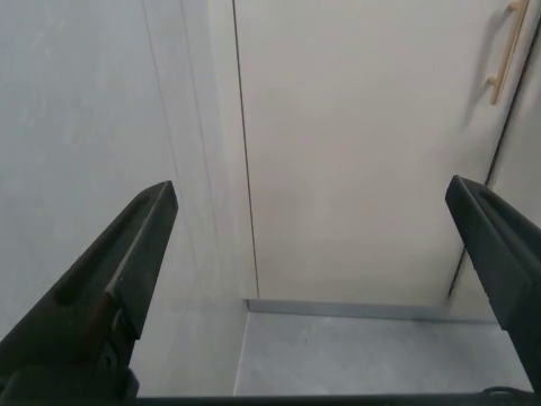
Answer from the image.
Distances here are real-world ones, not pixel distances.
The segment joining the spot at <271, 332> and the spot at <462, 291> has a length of 44.4 centimetres.
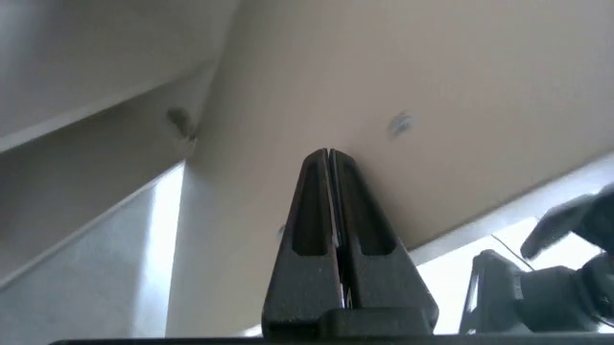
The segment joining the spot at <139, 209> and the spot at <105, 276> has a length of 14.6 centimetres.
